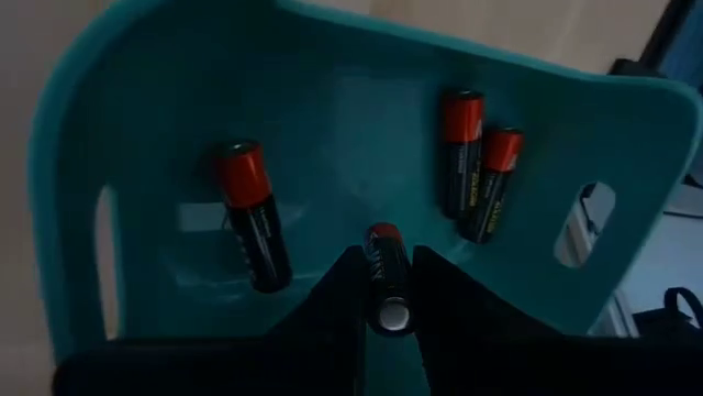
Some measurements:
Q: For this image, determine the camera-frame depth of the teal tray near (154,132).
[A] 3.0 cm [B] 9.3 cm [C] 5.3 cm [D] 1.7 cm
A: B
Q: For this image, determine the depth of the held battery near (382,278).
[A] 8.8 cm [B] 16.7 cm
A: A
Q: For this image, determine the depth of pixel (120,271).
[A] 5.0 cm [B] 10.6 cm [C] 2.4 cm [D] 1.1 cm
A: B
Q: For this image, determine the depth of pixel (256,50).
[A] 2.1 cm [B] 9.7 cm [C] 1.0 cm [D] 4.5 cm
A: B
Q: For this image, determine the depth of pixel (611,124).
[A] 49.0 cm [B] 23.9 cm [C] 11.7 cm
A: C
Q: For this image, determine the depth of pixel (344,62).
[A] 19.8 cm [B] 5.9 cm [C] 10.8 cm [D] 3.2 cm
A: C
